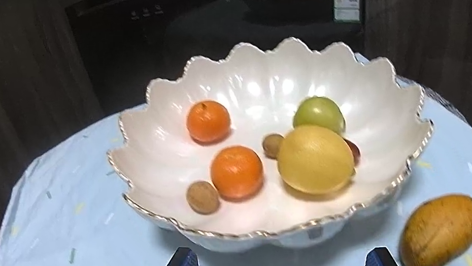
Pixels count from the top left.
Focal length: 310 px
Operator: For the green fruit at column 320, row 111 to reach the lemon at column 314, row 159, which vertical direction in the image does it need to move?
Robot: down
Operator: Estimate the width of the lemon: is it below 4 inches? Answer yes or no.
Robot: yes
Operator: Within the camera frame, is the lemon situated up or down from the white scalloped bowl at column 261, row 86?
Robot: down
Operator: To end up at the lemon, does the white scalloped bowl at column 261, row 86 have to move farther from the camera or closer to it?
Robot: closer
Operator: In this wrist photo, which way must the lemon be shifted sideways to sit at the horizontal centre?
Robot: left
